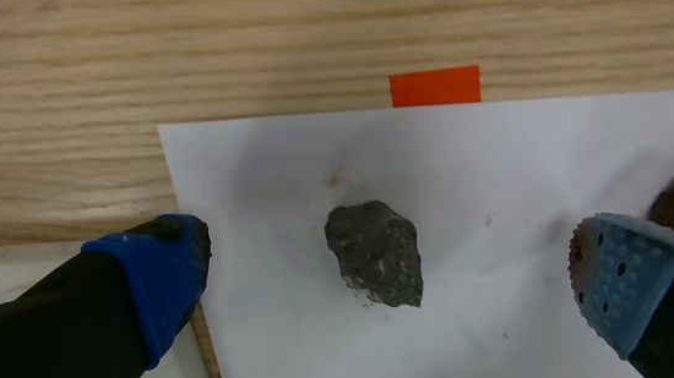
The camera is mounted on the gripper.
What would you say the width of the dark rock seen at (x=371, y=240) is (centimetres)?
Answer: 1.8cm
